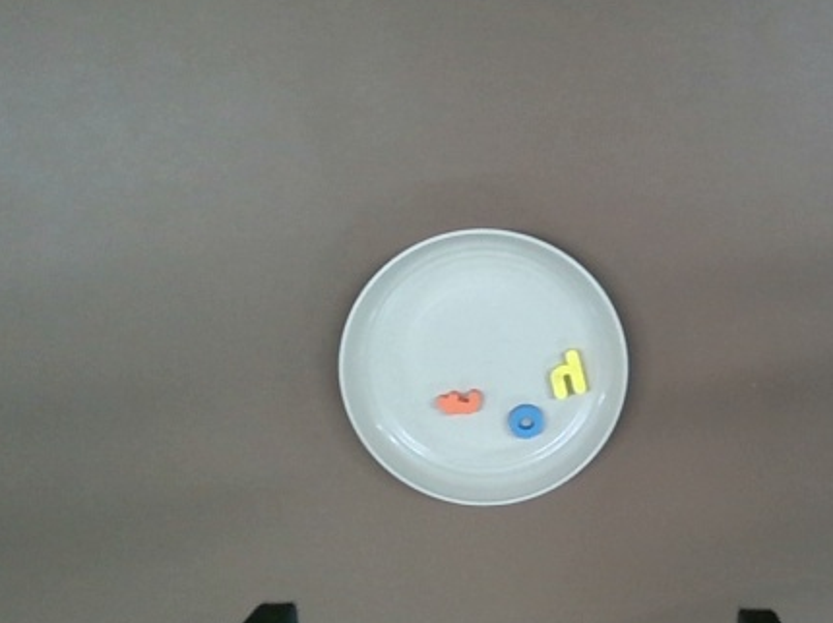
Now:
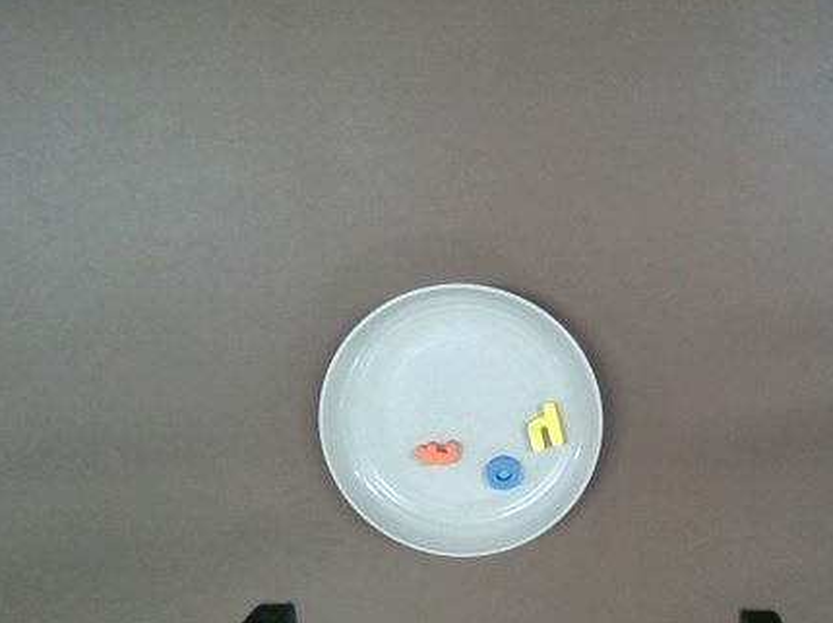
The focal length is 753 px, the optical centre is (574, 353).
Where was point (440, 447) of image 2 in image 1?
[462, 397]
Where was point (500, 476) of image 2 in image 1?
[523, 425]
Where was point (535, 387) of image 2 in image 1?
[558, 335]
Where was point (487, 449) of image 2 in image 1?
[509, 398]
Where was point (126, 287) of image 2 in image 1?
[132, 235]
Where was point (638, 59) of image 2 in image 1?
out of view
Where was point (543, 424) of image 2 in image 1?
[566, 372]
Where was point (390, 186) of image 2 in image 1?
[408, 128]
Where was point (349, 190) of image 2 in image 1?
[366, 132]
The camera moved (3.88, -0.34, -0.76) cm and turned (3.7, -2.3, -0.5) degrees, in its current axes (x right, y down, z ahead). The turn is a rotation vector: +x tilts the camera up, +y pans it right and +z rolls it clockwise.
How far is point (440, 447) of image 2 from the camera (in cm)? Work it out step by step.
Same point in image 1: (462, 397)
Lens distortion: small
Corrected for the turn = (462, 397) rotated by (-3.7, 2.3, 0.5) degrees = (492, 445)
Parallax in x = 492 − 440 = 52 px
Pixels from centre = 492 − 574 = -82 px
Depth = (focal length × move right − pixels from centre × move ahead) / parallax = (753 × 3.88 − (-82) × (-0.76)) / 52 = (2921.64 − 62.32) / 52 = 2859.32 / 52 = 55.0 cm
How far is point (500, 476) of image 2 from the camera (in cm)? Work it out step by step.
Same point in image 1: (523, 425)
Lens distortion: small
Corrected for the turn = (523, 425) rotated by (-3.7, 2.3, 0.5) degrees = (552, 474)
Parallax in x = 552 − 500 = 52 px
Pixels from centre = 552 − 574 = -22 px
Depth = (focal length × move right − pixels from centre × move ahead) / parallax = (753 × 3.88 − (-22) × (-0.76)) / 52 = (2921.64 − 16.72) / 52 = 2904.92 / 52 = 55.9 cm
